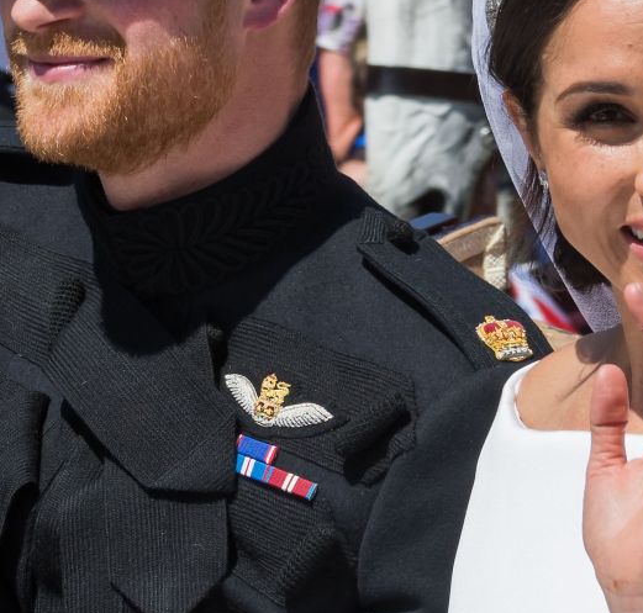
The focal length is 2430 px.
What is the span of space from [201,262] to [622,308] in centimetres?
56

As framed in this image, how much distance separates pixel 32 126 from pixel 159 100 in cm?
14

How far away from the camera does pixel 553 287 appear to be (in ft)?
9.69

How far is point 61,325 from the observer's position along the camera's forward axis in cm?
262

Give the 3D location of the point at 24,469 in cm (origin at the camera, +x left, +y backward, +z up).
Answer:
(30, -249, -17)

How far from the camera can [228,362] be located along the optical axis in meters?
2.60

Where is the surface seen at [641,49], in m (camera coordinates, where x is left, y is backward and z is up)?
(-0.28, -2.09, 0.22)

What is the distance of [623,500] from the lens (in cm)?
188

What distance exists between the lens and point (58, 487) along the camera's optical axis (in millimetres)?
2496

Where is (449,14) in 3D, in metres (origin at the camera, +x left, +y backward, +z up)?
(-0.30, -5.67, 0.68)

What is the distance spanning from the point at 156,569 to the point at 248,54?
1.86 feet

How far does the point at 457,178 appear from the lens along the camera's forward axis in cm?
567

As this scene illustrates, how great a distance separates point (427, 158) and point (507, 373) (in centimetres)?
319

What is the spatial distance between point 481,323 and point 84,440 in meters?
0.44

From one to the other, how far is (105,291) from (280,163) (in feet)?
0.78

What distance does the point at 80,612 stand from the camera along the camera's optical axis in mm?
2431

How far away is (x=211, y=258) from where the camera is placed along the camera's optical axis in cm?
263

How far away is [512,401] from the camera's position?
93.4 inches
